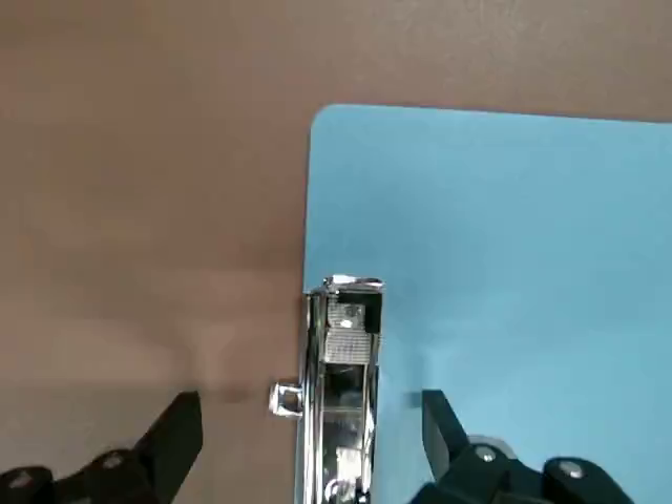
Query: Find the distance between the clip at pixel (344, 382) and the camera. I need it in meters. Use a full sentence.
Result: The distance between the lens and the clip at pixel (344, 382) is 0.147 meters.
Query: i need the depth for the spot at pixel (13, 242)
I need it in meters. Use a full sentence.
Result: The range from the camera to the spot at pixel (13, 242) is 0.148 meters.
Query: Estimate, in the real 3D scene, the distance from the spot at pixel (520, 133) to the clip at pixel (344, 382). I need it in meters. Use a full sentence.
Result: The spot at pixel (520, 133) and the clip at pixel (344, 382) sit about 0.110 meters from each other.
